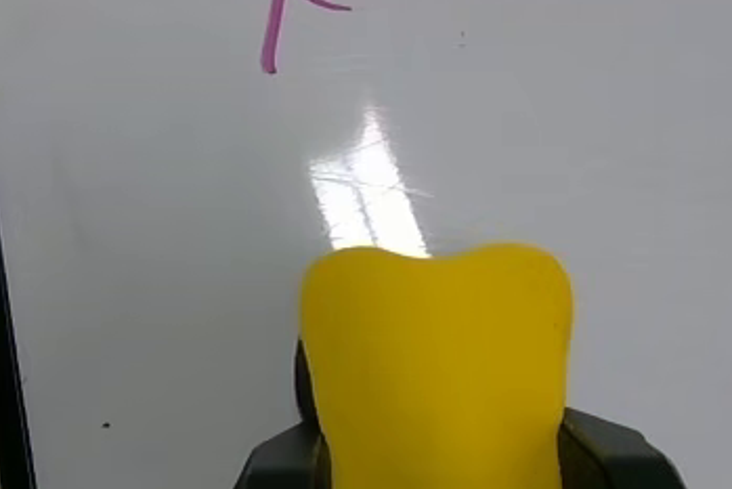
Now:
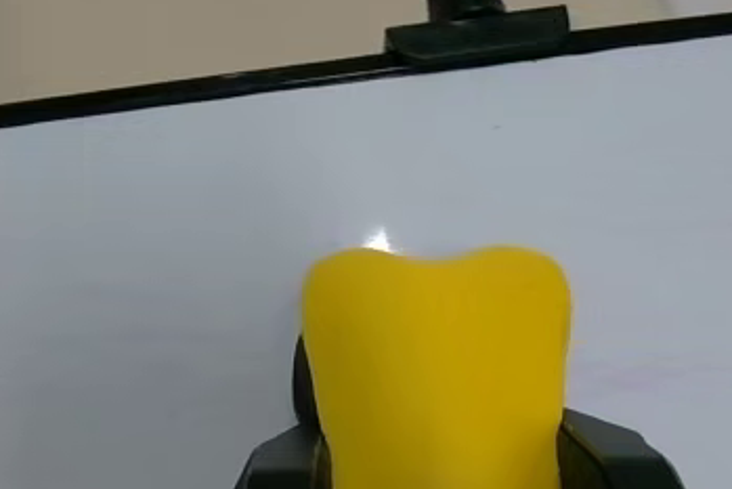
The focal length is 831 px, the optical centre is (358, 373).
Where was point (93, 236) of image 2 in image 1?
out of view
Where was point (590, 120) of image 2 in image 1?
out of view
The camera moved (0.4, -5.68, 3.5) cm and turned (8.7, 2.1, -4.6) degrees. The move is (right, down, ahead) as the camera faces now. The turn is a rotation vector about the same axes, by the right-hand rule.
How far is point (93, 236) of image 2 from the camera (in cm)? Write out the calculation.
Same point in image 1: out of view, so can't triangulate
Depth by eye ≈ 12.3 cm
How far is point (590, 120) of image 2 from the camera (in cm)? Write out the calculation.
Same point in image 1: out of view, so can't triangulate
Depth by eye ≈ 13.4 cm
